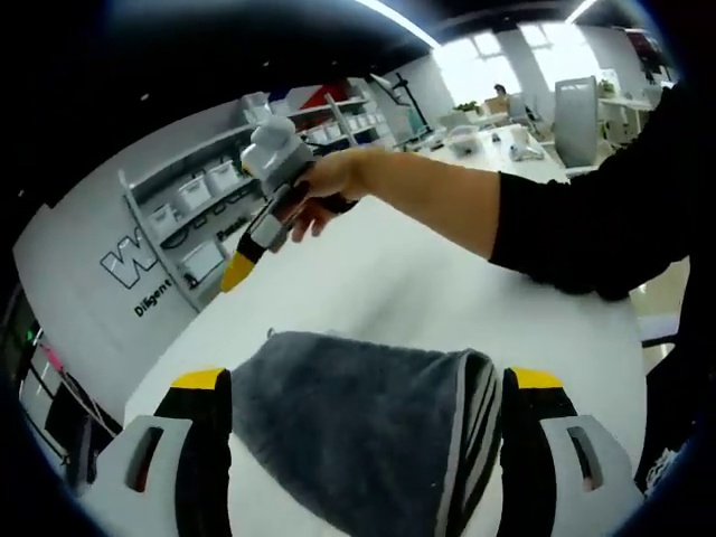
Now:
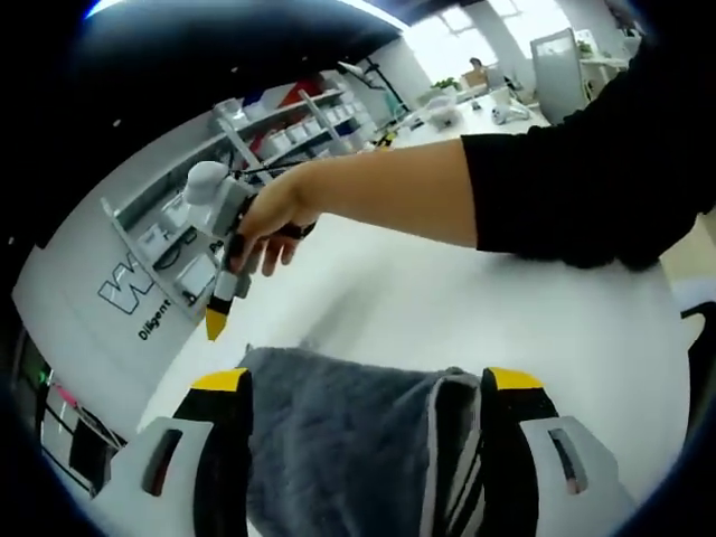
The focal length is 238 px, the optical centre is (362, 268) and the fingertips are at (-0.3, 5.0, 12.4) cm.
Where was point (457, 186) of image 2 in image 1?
[487, 206]
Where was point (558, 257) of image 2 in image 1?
[553, 282]
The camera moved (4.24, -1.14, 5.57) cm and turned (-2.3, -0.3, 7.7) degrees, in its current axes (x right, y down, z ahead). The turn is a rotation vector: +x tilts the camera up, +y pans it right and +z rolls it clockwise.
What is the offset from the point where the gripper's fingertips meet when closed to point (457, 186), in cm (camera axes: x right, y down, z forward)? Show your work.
In image 1: (487, 206)
Lens distortion: too large to triangulate
Estimated depth ~ 16.9 cm
Right of the camera ~ 7.5 cm
Down from the camera ~ -6.5 cm
Offset = (right, down, depth) - fingertips = (7.5, -6.5, 16.9) - (-0.3, 5.0, 12.4) = (7.8, -11.5, 4.5) cm
Between the fingers? no
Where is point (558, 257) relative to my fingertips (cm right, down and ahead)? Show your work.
In image 1: (553, 282)
Lens distortion: large, but it has little effect on this depth
Corrected for the turn = (553, 282) rotated by (2.3, 0.3, -7.7) degrees = (555, 247)
Shift in y = 247 - 257 = -10 px
Pixels from centre = 247 - 268 = -21 px
Depth = (focal length * move down - pixels from centre * move ahead) / shift = (238 * (-1.14) - (-21) * 5.57) / (-10) = (-271.32 - (-116.97)) / (-10) = -154.35 / (-10) = 15.4 cm
Right of the camera ~ 17.1 cm
Down from the camera ~ -0.9 cm
Offset = (right, down, depth) - fingertips = (17.1, -0.9, 15.4) - (-0.3, 5.0, 12.4) = (17.4, -5.9, 3.0) cm
Between the fingers? no
